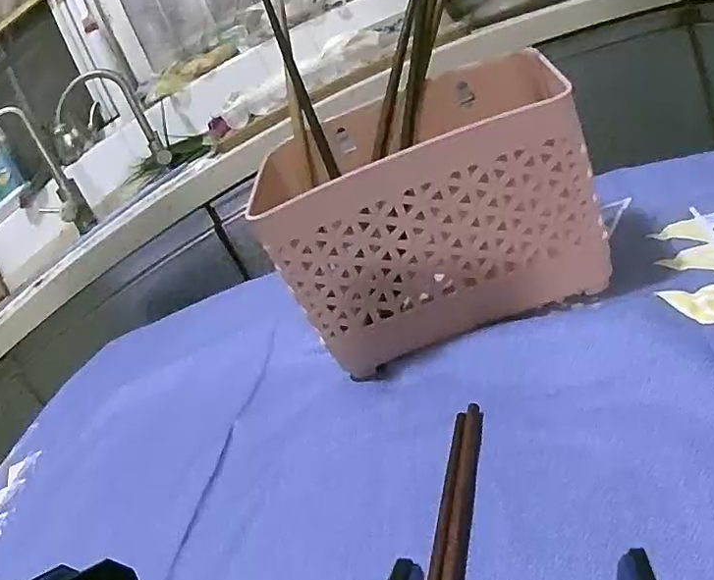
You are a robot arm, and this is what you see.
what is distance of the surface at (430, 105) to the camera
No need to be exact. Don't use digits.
thirty-four centimetres
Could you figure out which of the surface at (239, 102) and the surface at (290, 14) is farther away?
the surface at (290, 14)
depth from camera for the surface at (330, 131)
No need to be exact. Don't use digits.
thirty-five centimetres
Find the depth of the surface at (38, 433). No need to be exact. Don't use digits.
fifty-seven centimetres
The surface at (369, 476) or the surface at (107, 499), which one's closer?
the surface at (369, 476)
